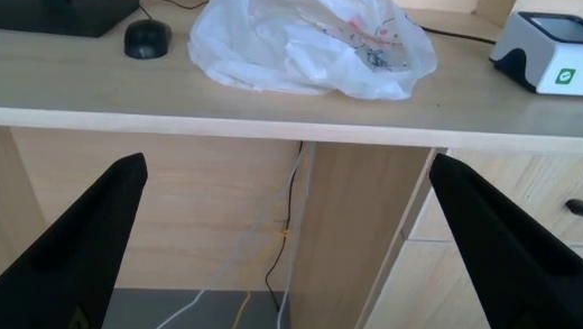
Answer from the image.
please estimate depth for the spot at 479,154
In mm, please. Digits only.

376

Is it the spot at 142,58 or the spot at 132,115 that's closer to the camera?

spot at 132,115

Say the depth of the spot at 447,14. In mm, please. Digits only.

758

Please tell me the depth of the spot at 515,146 as seen from the camera. In mm, please. Digits only.

369

Tell me the distance from the camera to the spot at 227,308. In mm, please. Digits only.

1136

The spot at 17,179: more than 400 mm from the lens or not?

Yes.

